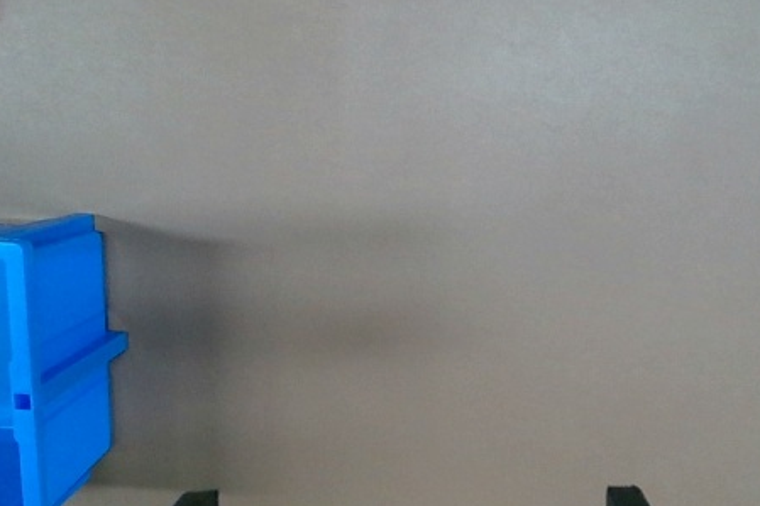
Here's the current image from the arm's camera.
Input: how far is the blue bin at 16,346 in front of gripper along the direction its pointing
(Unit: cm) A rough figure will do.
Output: 32 cm
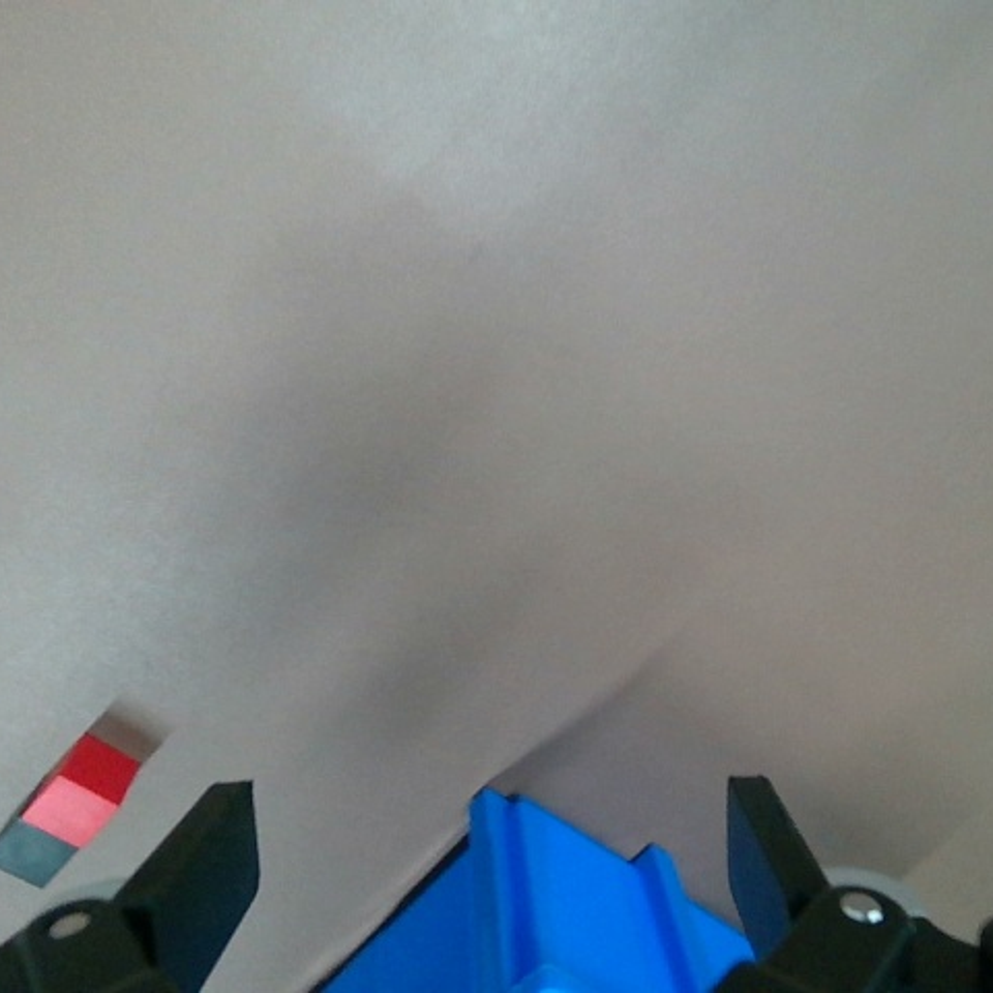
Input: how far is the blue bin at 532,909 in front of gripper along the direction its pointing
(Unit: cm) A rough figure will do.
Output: 21 cm
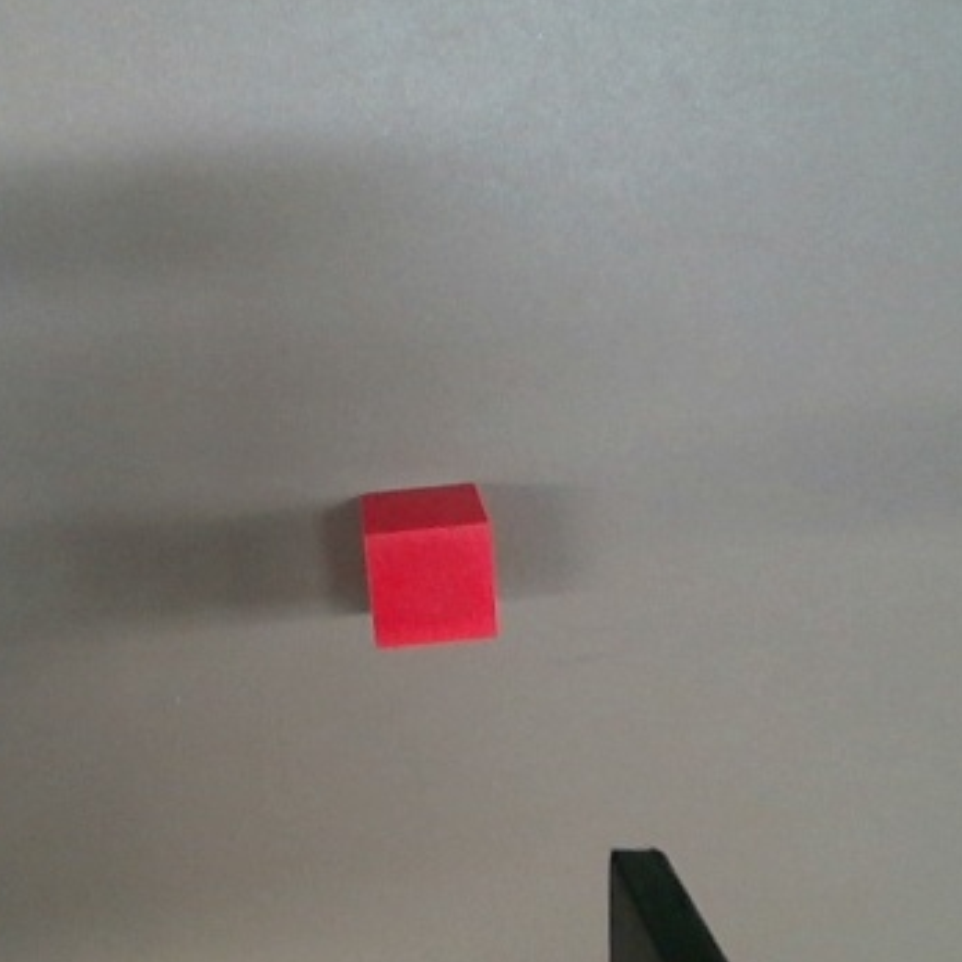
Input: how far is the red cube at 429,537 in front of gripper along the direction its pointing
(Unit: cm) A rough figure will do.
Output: 14 cm
